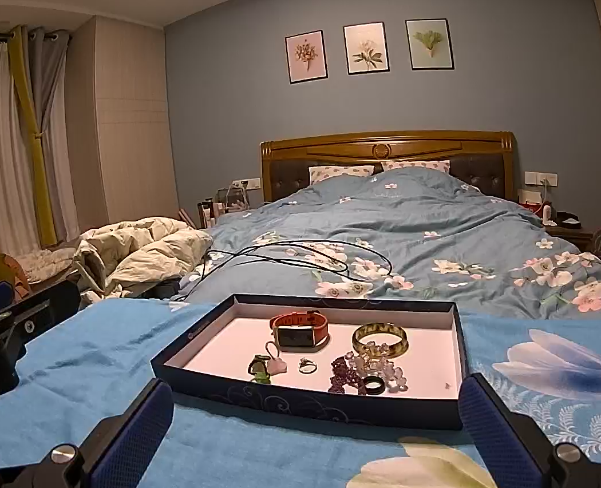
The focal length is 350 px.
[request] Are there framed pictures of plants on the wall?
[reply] Yes, three framed plant pictures hang on the wall.
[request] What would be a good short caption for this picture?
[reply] A tray of jewelry in a bedroom
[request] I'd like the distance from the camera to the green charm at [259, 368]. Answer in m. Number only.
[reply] 0.33
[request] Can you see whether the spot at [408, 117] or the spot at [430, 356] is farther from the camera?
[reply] spot at [408, 117]
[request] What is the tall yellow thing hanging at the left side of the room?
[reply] A curtain
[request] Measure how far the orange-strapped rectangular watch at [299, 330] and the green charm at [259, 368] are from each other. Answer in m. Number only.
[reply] 0.07
